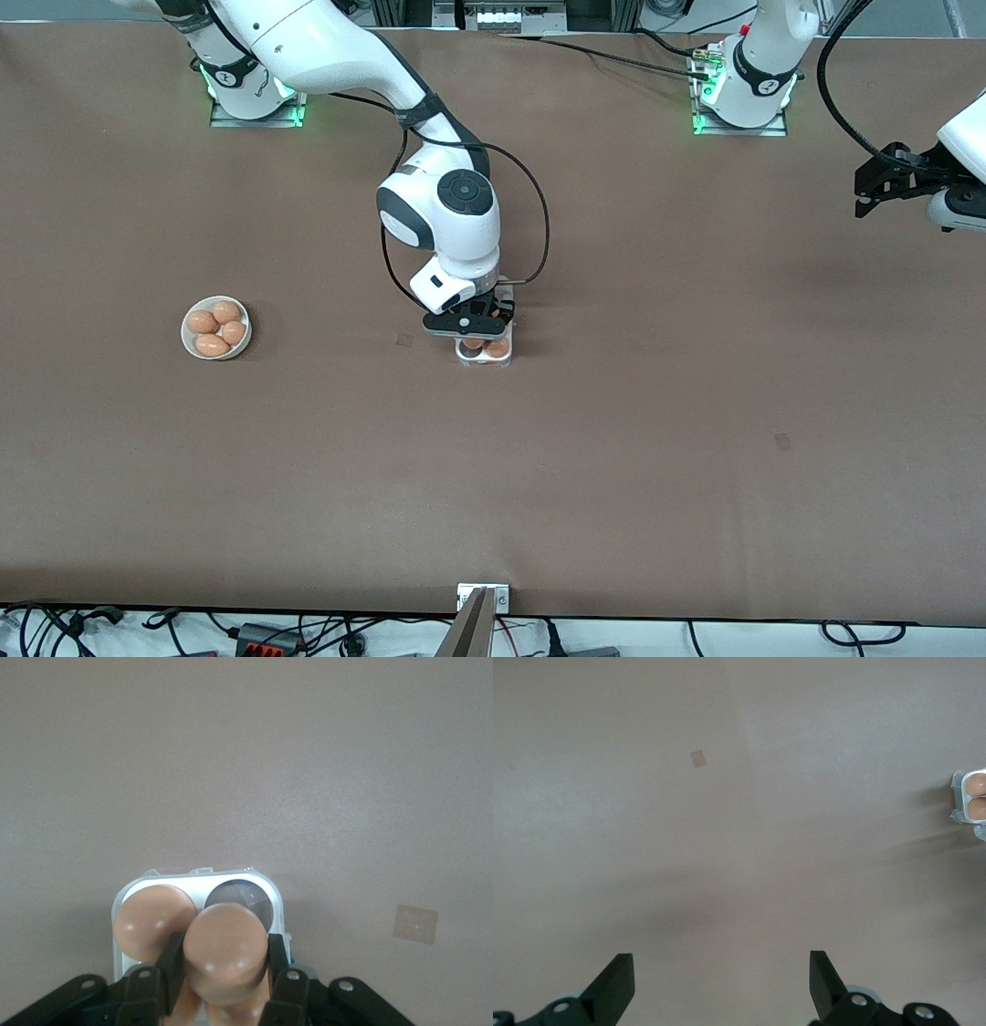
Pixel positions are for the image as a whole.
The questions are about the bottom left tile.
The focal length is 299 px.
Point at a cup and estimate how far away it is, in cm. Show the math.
Position in the image: (151, 920)
Opposite edges: (122, 949), (180, 890)
Apparent size = √((180 - 122)² + (949 - 890)²) = 83 px
True size ≈ 4.4 cm
Depth = focal length × true size / apparent size = 299 × 4.4 / 83 = 15.9 cm
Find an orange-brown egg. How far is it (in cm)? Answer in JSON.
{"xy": [225, 953], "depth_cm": 13.7}
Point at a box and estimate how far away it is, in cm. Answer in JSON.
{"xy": [154, 881], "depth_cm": 18.3}
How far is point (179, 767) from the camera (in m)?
0.22
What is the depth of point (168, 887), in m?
0.18
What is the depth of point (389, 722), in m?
0.22
